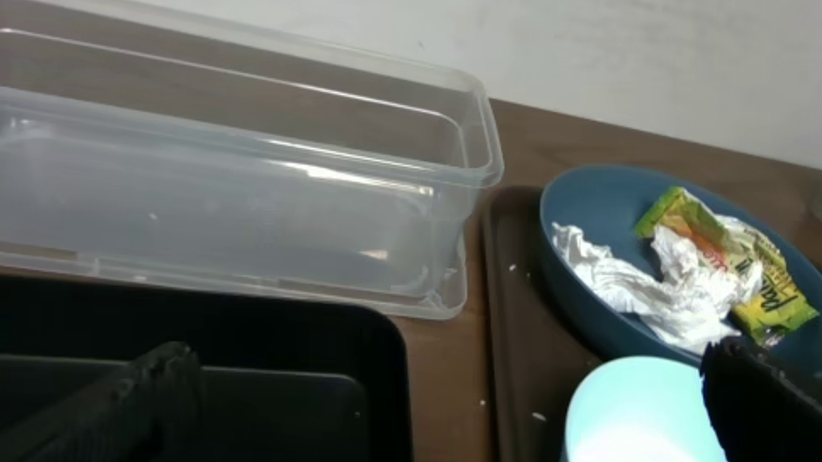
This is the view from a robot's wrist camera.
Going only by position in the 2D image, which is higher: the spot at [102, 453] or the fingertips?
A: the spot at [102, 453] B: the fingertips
B
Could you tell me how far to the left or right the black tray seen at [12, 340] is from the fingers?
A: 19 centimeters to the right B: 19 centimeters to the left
B
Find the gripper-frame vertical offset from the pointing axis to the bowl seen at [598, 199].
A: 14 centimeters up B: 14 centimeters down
B
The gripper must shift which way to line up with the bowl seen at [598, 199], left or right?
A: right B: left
A
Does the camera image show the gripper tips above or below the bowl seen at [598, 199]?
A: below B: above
A
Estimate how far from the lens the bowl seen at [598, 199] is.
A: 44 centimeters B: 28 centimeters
A
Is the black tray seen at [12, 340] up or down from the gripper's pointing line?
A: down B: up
A
